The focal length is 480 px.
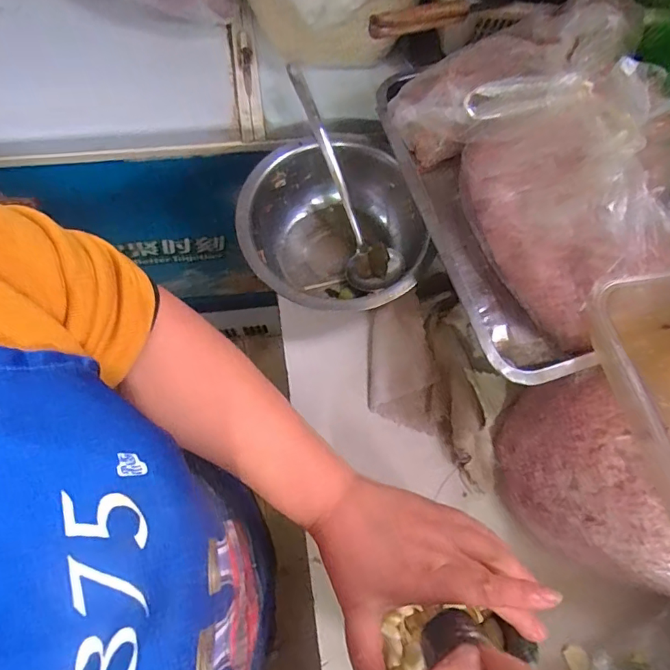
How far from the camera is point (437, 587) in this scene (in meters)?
0.328

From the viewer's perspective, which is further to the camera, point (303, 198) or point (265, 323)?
point (265, 323)

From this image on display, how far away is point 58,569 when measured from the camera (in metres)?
0.166

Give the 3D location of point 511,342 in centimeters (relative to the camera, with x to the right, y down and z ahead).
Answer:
(17.7, 0.7, 48.4)

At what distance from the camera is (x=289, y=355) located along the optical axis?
57.4 centimetres

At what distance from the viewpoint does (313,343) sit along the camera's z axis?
0.580 m

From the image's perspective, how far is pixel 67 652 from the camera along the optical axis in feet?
0.505

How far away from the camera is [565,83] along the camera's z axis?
15.48 inches

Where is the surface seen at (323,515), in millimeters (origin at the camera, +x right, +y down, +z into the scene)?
(-8, 128, 343)

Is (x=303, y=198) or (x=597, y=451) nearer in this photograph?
(x=597, y=451)

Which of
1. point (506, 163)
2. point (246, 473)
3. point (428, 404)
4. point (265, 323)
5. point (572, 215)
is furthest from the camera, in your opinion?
point (265, 323)

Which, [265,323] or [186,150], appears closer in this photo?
[186,150]

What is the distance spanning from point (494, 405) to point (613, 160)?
26.6cm

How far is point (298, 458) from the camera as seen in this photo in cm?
34.4

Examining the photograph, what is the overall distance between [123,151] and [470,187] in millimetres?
437

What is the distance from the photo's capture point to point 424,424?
54.4cm

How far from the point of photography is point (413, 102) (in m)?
0.503

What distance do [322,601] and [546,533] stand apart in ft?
0.753

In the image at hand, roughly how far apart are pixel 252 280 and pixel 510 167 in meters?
0.670

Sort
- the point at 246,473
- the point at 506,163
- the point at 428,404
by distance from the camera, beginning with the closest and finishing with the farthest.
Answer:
the point at 246,473 → the point at 506,163 → the point at 428,404

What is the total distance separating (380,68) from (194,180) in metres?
0.294

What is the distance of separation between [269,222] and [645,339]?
0.417 meters

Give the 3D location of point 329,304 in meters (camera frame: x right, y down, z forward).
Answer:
(-0.006, -0.032, 0.512)
